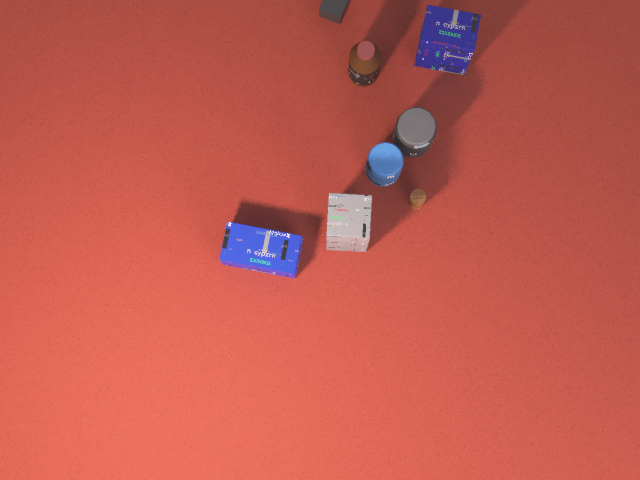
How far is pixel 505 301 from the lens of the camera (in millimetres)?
2331

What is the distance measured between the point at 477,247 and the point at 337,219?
0.321m

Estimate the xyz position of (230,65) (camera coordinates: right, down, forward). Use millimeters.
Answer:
(-163, -318, 2388)

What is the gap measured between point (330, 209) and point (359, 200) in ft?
0.164

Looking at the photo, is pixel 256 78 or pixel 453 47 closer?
pixel 453 47

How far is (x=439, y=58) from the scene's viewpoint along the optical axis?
2307 millimetres

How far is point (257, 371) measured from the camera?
2316 millimetres

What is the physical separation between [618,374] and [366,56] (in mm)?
714

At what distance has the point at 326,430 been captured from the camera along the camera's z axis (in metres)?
2.302

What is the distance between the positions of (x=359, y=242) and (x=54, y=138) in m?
0.600

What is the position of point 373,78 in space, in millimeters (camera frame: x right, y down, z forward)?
(96, -289, 2344)

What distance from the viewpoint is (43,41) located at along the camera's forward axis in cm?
239.5

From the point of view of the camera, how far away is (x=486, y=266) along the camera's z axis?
7.674 ft

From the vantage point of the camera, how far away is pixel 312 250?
92.27 inches

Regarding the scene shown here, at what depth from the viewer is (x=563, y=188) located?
2.357 metres

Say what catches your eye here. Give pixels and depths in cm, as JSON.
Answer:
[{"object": "box", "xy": [261, 249], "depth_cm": 226.4}]
